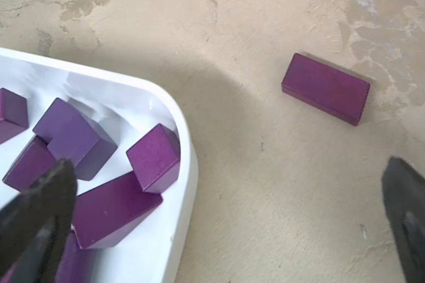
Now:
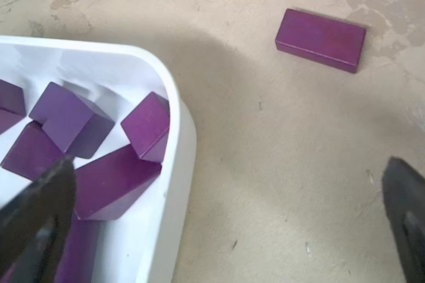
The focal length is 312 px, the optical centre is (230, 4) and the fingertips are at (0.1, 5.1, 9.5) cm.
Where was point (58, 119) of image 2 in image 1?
[64, 140]
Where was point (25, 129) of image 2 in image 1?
[29, 145]
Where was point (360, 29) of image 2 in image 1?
[364, 83]
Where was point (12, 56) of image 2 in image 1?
[20, 69]
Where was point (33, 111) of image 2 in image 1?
[37, 126]
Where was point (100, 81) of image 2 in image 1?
[106, 103]
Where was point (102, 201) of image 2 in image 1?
[103, 231]
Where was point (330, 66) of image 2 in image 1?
[333, 116]
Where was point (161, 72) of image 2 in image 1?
[171, 107]
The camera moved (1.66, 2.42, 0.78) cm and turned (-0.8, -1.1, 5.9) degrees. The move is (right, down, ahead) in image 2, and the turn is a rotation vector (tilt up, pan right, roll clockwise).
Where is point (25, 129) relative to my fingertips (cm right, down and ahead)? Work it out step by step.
Same point in image 1: (29, 145)
Lens distortion: small
Without the rotation = (29, 145) rotated by (0.8, 1.1, -5.9) degrees = (54, 157)
Shift in x = 54 - 25 = 29 px
Pixels from centre = 54 - 230 = -176 px
Depth = (focal length * move right - pixels from centre * move ahead) / shift = (312 * 1.66 - (-176) * 0.78) / 29 = (517.92 - (-137.28)) / 29 = 655.2 / 29 = 22.6 cm
Right of the camera: about -14.9 cm
Down from the camera: about 8.4 cm
Offset = (right, down, depth) - fingertips = (-14.9, 8.4, 22.6) - (0.1, 5.1, 9.5) = (-15.0, 3.3, 13.1) cm
Between the fingers? no
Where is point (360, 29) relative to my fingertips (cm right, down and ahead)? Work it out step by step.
Same point in image 1: (364, 83)
Lens distortion: small, but non-square pixels can throw off triangulation
Depth by eye: about 22.2 cm
Right of the camera: about 9.3 cm
Down from the camera: about 1.6 cm
Offset = (right, down, depth) - fingertips = (9.3, 1.6, 22.2) - (0.1, 5.1, 9.5) = (9.2, -3.5, 12.7) cm
Between the fingers? no
